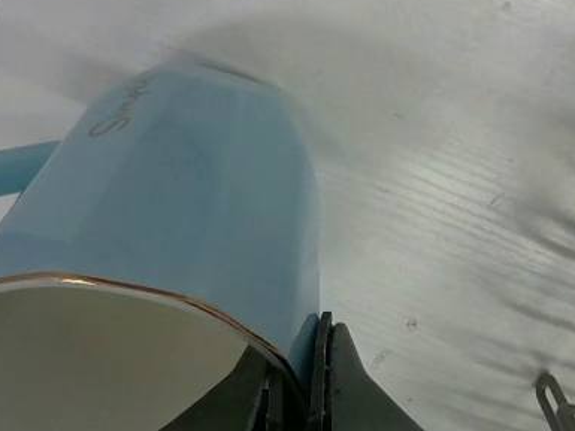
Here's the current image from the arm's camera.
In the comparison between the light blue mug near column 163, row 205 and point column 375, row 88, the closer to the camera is the light blue mug near column 163, row 205.
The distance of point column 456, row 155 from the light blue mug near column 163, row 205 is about 4.8 inches.
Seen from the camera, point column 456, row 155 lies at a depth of 8.0 inches.
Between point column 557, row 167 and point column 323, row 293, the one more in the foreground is point column 557, row 167.
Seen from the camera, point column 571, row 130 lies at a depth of 7.6 inches.
